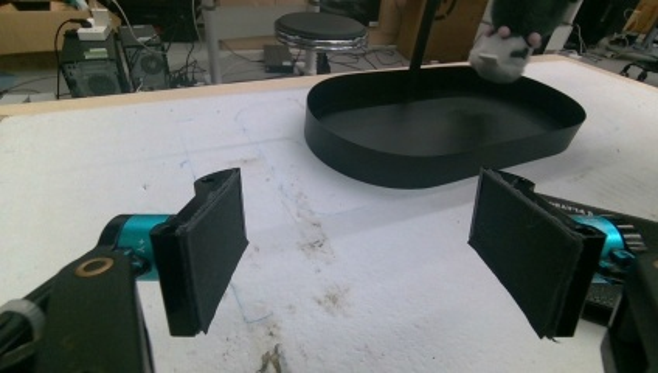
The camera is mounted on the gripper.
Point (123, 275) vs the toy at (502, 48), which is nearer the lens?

point (123, 275)

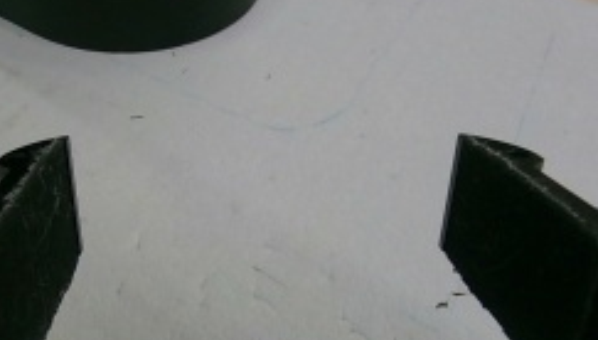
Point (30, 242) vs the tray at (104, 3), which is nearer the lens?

point (30, 242)

